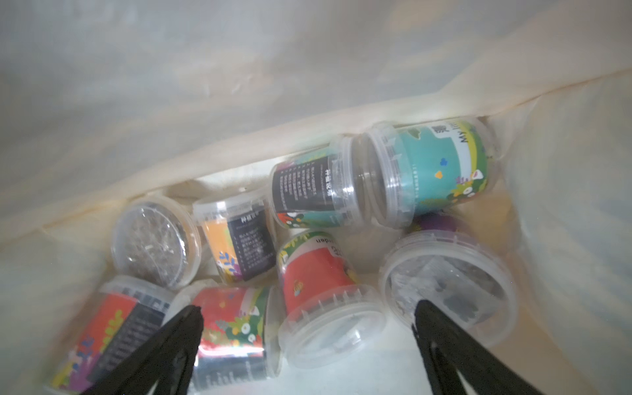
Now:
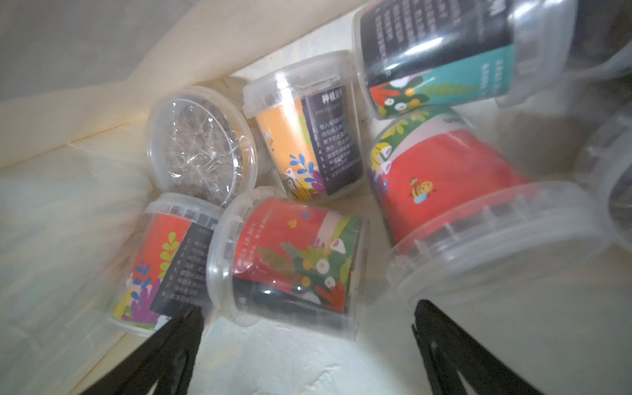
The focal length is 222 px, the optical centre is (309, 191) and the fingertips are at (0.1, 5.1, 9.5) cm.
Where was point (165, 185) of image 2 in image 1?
[121, 266]
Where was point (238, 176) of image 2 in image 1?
[184, 263]
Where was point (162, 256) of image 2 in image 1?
[106, 331]
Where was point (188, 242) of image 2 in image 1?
[131, 319]
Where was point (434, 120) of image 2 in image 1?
[311, 240]
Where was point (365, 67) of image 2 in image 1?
[274, 202]
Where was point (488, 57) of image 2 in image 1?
[330, 213]
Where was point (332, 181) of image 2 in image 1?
[249, 271]
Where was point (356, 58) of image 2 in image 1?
[269, 194]
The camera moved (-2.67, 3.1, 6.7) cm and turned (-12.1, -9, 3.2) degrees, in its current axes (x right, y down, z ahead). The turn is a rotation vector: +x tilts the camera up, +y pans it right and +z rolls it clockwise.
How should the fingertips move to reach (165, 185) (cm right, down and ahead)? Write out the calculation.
Match in image 1: (121, 266)
Lens distortion: small, but non-square pixels can throw off triangulation
Depth by eye ≈ 14.6 cm
Right of the camera = (x - centre x) · depth / focal length = (165 - 309) · 14.6 / 222 = -9.5 cm
Down from the camera = (y - centre y) · depth / focal length = (185 - 191) · 14.6 / 222 = -0.4 cm
From the fingertips = (right, down, depth) - fingertips = (-9.5, -0.4, 14.6) - (0.1, 5.1, 9.5) = (-9.6, -5.5, 5.1) cm
If I closed now, would that point be between the fingertips? no
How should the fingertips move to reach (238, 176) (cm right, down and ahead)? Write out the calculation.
Match in image 1: (184, 263)
Lens distortion: small, but non-square pixels can throw off triangulation
Depth by eye ≈ 13.6 cm
Right of the camera = (x - centre x) · depth / focal length = (238 - 309) · 13.6 / 222 = -4.3 cm
Down from the camera = (y - centre y) · depth / focal length = (176 - 191) · 13.6 / 222 = -0.9 cm
From the fingertips = (right, down, depth) - fingertips = (-4.3, -0.9, 13.6) - (0.1, 5.1, 9.5) = (-4.4, -6.0, 4.1) cm
If I closed now, would that point be between the fingertips? no
